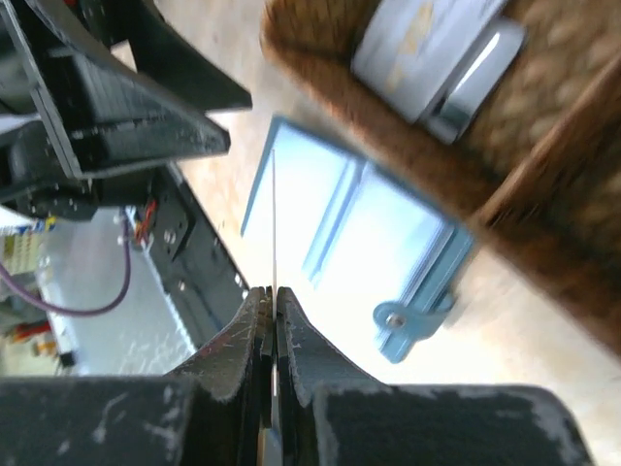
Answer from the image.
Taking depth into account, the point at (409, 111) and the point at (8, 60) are twenty-two centimetres apart.
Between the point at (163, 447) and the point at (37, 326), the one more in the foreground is the point at (163, 447).
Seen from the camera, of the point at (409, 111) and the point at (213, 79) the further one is the point at (213, 79).
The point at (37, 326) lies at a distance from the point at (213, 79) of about three hundred eighty-five centimetres.
